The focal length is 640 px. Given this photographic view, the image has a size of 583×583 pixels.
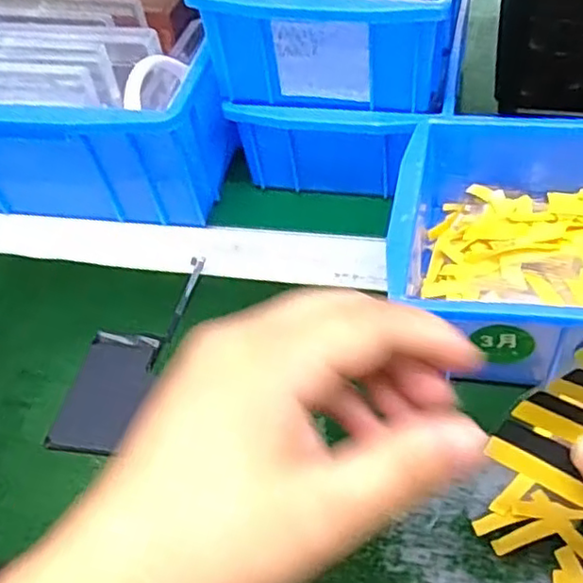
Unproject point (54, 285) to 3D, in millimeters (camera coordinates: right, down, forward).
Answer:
(-136, -2, 384)

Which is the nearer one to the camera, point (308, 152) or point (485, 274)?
point (485, 274)

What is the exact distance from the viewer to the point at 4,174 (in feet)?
1.340

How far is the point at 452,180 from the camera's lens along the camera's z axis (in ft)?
1.184

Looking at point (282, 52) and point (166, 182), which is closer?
point (282, 52)

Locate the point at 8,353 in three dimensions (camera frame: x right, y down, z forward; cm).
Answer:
(-15.2, 3.4, 35.9)

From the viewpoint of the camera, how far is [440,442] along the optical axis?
16.5 cm

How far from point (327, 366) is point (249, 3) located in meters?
0.231

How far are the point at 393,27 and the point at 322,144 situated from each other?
0.273 feet

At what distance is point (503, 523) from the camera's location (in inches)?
9.88

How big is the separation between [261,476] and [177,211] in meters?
0.270

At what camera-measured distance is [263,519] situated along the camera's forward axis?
0.151 meters

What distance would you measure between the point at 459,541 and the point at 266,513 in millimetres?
135

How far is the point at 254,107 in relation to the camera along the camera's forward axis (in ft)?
1.225

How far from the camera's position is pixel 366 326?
0.175m

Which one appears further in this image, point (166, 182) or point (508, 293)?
point (166, 182)

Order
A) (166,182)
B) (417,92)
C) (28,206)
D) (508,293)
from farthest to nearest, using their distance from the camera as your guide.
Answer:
(28,206)
(166,182)
(417,92)
(508,293)

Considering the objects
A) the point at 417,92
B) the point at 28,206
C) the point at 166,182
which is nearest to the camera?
the point at 417,92

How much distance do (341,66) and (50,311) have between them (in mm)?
211

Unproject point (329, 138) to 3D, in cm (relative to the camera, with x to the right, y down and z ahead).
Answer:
(2.3, -8.8, 37.9)

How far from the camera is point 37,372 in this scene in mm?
351

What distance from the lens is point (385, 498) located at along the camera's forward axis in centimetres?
15.9

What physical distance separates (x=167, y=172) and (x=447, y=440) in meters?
0.264
